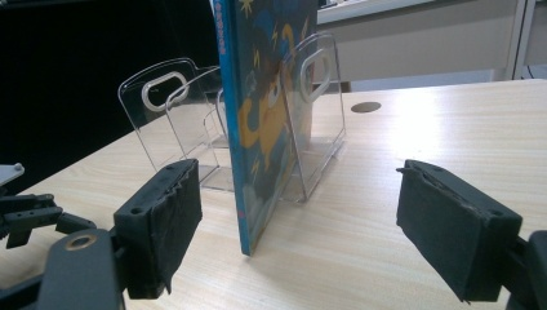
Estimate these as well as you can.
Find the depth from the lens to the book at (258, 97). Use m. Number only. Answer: 0.198
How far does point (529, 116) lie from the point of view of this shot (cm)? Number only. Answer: 34.0
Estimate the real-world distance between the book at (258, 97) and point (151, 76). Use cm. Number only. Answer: 25.8
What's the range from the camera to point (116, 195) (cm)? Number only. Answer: 41.8
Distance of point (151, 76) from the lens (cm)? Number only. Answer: 39.0
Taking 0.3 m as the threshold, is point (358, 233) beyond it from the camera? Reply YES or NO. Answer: NO.
